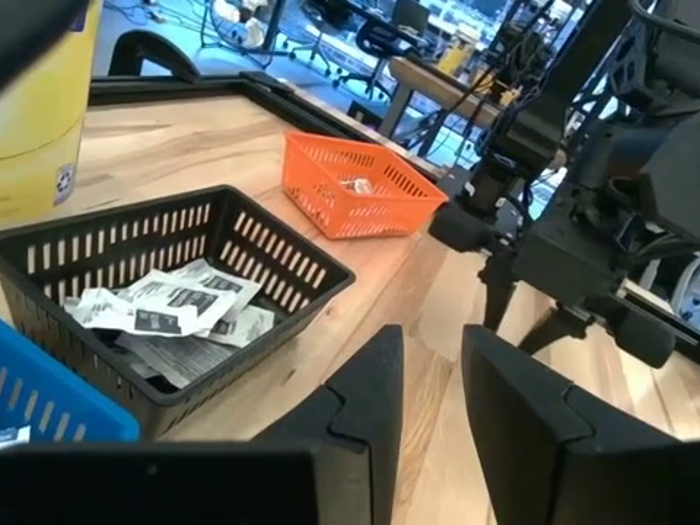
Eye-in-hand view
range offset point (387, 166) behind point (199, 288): 271 mm
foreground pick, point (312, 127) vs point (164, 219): point (164, 219)
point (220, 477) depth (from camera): 36 mm
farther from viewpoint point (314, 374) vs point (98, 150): point (98, 150)
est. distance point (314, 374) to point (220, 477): 277 mm
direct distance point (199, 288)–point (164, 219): 46 mm
